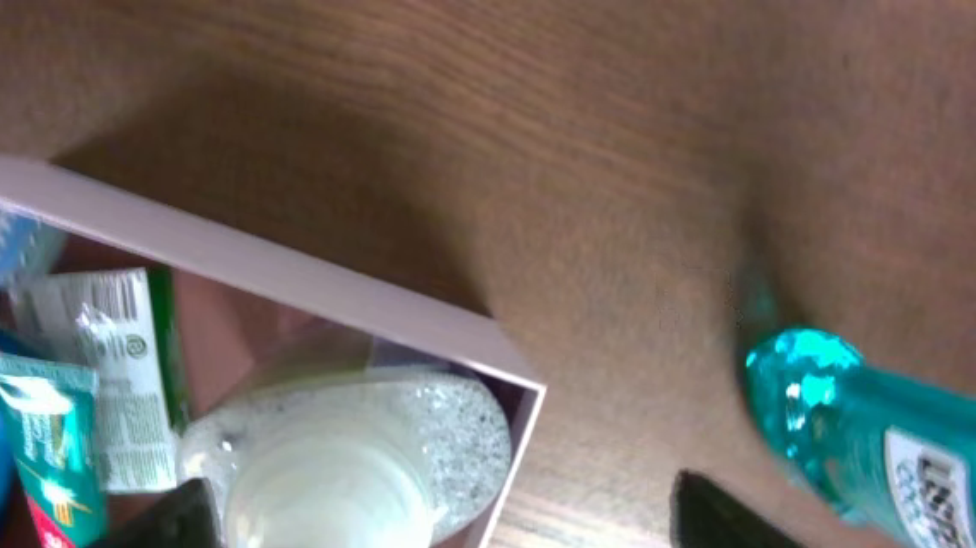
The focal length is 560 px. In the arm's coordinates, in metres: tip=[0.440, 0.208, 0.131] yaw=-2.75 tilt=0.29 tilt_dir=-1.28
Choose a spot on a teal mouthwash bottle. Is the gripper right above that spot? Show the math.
Teal mouthwash bottle: pixel (870, 434)
Spot straight below the gripper: (420, 470)
Error right in the image ≈ 0.141 m
Error up in the image ≈ -0.014 m, ignoring height (the point only appears above the landing spot because of the viewpoint)
Image right, in the arm's axes = (cos(yaw), sin(yaw)) = (cos(-2.75), sin(-2.75)) = (-0.924, -0.382)
Image up, in the arm's axes = (-sin(yaw), cos(yaw)) = (0.382, -0.924)
Move = error right * image right + error up * image up = 0.141 * (-0.924, -0.382) + (-0.014) * (0.382, -0.924) = (-0.136, -0.041) m
New position = tip + move = (0.440, 0.208) + (-0.136, -0.041) = (0.304, 0.167) m
Length of the move = sqrt((-0.136)^2 + (-0.041)^2) = 0.142 m
Lined up (within 0.02 m)? 0.142 >= 0.02, so no
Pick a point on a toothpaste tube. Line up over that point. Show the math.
Toothpaste tube: pixel (45, 391)
Spot straight below the gripper: (420, 470)
Error right in the image ≈ -0.116 m
Error up in the image ≈ -0.003 m
Image right, in the arm's axes = (cos(yaw), sin(yaw)) = (cos(-2.75), sin(-2.75)) = (-0.924, -0.382)
Image up, in the arm's axes = (-sin(yaw), cos(yaw)) = (0.382, -0.924)
Move = error right * image right + error up * image up = -0.116 * (-0.924, -0.382) + (-0.003) * (0.382, -0.924) = (0.106, 0.047) m
New position = tip + move = (0.440, 0.208) + (0.106, 0.047) = (0.546, 0.255) m
Length of the move = sqrt(0.106^2 + 0.047^2) = 0.116 m
Lined up already (within 0.02 m)? 0.116 >= 0.02, so no
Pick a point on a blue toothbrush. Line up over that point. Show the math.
Blue toothbrush: pixel (11, 247)
Spot straight below the gripper: (420, 470)
Error right in the image ≈ -0.130 m
Error up in the image ≈ 0.042 m
Image right, in the arm's axes = (cos(yaw), sin(yaw)) = (cos(-2.75), sin(-2.75)) = (-0.924, -0.382)
Image up, in the arm's axes = (-sin(yaw), cos(yaw)) = (0.382, -0.924)
Move = error right * image right + error up * image up = -0.130 * (-0.924, -0.382) + 0.042 * (0.382, -0.924) = (0.136, 0.011) m
New position = tip + move = (0.440, 0.208) + (0.136, 0.011) = (0.576, 0.219) m
Length of the move = sqrt(0.136^2 + 0.011^2) = 0.136 m
Lined up already (within 0.02 m)? 0.136 >= 0.02, so no
